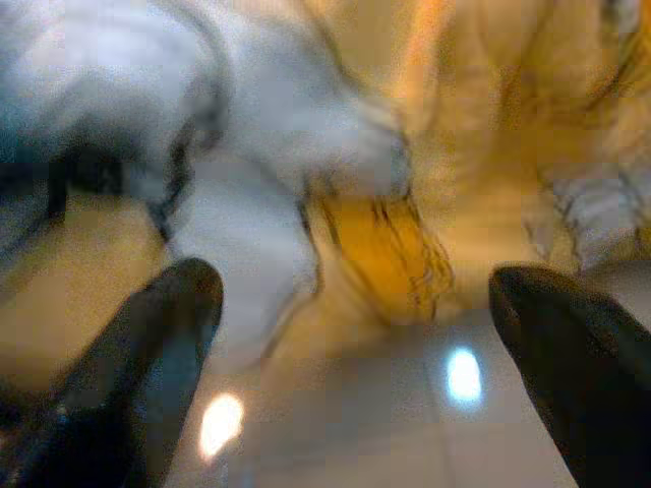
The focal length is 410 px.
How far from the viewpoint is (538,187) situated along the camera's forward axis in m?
0.286

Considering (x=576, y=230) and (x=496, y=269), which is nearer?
(x=496, y=269)

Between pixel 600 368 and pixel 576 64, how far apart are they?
0.218 m

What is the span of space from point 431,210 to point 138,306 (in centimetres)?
25.2

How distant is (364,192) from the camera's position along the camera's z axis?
0.891 ft

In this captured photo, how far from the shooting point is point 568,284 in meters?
0.083

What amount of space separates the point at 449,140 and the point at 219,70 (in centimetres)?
14.5

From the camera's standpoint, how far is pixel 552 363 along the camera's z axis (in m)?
0.080

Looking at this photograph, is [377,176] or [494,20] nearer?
[494,20]

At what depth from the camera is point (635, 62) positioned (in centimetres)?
22.5

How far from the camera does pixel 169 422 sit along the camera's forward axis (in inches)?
2.91

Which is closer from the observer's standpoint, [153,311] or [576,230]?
[153,311]

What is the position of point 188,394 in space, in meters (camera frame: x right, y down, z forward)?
(-0.028, 0.031, 0.085)

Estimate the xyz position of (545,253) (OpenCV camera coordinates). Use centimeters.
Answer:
(17.0, 0.9, 31.5)

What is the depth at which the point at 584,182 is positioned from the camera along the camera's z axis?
276mm

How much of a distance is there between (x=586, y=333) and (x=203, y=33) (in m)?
0.189

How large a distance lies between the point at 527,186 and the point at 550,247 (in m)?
0.058

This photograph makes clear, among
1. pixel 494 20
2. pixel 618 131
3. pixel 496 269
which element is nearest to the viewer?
pixel 496 269

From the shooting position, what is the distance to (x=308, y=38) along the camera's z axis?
0.639 feet

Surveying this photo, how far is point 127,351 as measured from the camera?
0.213ft

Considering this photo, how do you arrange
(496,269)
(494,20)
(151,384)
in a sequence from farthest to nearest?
1. (494,20)
2. (496,269)
3. (151,384)

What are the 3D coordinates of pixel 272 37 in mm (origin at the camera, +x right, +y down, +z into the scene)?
(-24, -96, 192)

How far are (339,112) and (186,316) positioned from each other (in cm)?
17.1
